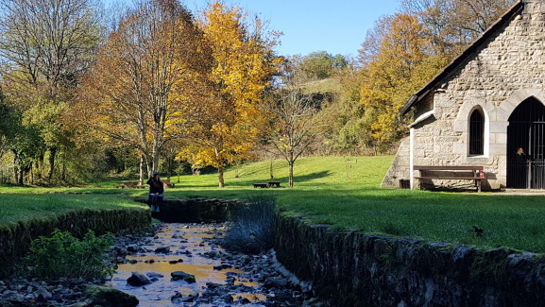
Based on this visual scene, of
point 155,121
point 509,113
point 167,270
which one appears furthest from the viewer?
point 155,121

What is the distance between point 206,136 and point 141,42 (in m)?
6.15

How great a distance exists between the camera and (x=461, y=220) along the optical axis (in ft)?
30.4

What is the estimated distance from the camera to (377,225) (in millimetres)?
8881

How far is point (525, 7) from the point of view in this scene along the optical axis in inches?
924

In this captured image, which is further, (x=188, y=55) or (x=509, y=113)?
(x=188, y=55)

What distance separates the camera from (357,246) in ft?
26.2

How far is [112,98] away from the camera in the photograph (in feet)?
104

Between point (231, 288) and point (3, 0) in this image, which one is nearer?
point (231, 288)

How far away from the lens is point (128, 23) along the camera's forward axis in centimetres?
3157

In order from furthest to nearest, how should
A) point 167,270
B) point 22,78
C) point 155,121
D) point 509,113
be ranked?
point 22,78 → point 155,121 → point 509,113 → point 167,270

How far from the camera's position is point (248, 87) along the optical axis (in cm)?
3605

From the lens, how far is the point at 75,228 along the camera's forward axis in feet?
48.1

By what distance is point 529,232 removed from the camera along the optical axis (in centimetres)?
698

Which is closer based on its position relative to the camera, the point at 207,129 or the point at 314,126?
the point at 207,129

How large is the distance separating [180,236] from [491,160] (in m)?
12.2

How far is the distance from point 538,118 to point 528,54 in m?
2.68

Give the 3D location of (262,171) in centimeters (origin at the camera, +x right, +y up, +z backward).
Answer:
(-89, -148, -5001)

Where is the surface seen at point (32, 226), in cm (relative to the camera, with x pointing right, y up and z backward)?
(-481, -146, -1193)

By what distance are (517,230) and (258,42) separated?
108 feet

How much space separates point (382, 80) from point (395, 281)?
4102cm

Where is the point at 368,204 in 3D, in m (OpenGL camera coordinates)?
(2.31, -1.23, -14.79)

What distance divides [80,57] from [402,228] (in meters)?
38.5
